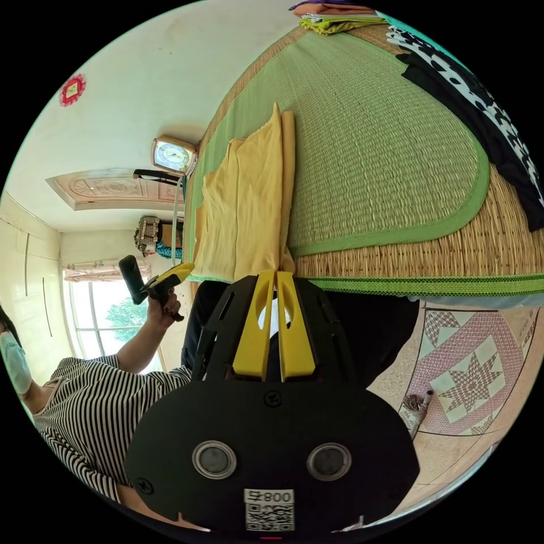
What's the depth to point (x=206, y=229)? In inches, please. 22.3in
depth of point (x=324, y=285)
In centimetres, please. 18.0cm
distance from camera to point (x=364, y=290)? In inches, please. 5.5in
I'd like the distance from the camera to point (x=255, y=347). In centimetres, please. 6.7cm
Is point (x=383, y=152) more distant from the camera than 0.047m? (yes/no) yes
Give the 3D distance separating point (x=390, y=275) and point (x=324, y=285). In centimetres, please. 7.6cm
